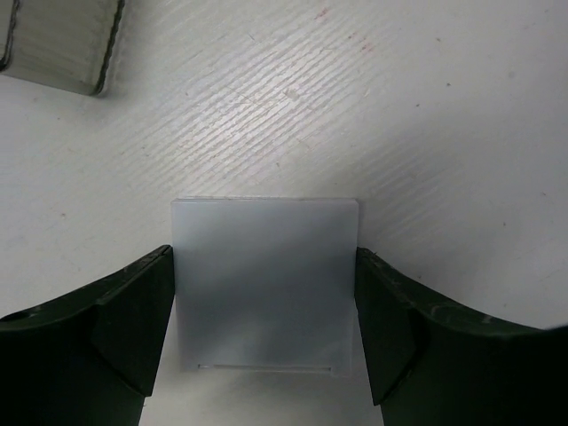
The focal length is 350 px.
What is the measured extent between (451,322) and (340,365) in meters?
0.095

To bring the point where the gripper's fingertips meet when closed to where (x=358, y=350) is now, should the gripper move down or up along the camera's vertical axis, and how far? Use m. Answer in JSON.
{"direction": "down", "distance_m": 0.019}

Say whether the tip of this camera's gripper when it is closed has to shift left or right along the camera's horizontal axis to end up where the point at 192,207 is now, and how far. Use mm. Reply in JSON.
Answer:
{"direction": "left", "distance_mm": 31}

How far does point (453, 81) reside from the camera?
0.136 meters

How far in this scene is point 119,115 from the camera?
14.8 cm

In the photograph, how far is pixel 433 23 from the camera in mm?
133

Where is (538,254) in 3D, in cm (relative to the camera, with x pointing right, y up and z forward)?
(10.9, -1.6, 14.4)

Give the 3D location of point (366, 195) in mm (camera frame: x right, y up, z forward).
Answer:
(37, 9, 146)

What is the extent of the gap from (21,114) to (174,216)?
0.268 ft

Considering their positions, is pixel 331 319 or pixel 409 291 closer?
pixel 409 291

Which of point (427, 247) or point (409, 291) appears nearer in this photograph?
point (409, 291)

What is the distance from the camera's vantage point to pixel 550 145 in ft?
0.450

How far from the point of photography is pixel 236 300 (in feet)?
0.489

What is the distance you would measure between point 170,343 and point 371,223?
3.57 inches

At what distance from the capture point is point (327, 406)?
16.3 centimetres

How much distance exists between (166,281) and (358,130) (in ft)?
0.307

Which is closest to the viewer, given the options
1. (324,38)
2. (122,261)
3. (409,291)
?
(409,291)

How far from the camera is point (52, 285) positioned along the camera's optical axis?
0.537 ft

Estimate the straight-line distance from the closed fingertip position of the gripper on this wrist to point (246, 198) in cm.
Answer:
2.6

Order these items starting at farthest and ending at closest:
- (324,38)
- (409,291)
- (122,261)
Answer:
(122,261) > (324,38) > (409,291)

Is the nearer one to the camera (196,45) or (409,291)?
(409,291)

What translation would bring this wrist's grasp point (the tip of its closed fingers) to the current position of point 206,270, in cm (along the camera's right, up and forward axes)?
(-2.5, -0.6, -0.2)

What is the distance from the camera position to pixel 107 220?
6.15 inches

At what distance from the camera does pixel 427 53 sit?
0.443 ft

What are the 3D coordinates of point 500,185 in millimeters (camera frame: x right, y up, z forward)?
(91, 13, 141)
